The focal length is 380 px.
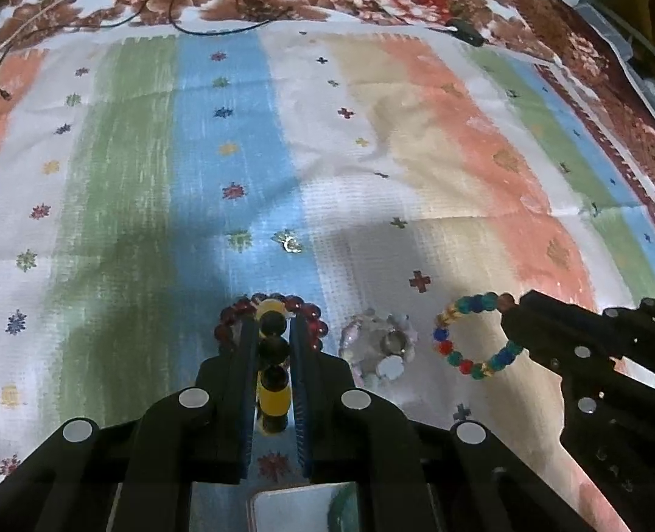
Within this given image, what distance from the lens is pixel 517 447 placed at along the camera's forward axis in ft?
0.818

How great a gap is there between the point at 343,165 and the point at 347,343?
0.177 metres

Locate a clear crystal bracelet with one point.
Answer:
(380,344)

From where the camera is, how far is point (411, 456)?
67 millimetres

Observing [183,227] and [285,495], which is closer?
[285,495]

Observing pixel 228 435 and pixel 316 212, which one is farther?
pixel 316 212

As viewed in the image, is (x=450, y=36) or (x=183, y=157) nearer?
(x=183, y=157)

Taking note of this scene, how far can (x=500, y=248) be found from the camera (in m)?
0.348

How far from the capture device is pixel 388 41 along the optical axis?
54.1 cm

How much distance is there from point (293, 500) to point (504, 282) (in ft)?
0.851

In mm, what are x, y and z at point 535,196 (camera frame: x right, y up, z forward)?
(260, 78, 407)

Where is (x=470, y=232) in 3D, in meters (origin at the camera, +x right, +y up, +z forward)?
(0.142, 0.031, 0.349)

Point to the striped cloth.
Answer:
(121, 177)

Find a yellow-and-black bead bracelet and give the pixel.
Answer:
[271, 384]

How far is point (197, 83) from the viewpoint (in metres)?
0.395

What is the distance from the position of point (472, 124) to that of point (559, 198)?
0.154 meters

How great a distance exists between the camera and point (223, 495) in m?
0.201

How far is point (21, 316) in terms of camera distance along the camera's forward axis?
21.8 cm

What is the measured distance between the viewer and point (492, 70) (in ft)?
1.879

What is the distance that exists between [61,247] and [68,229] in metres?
0.020
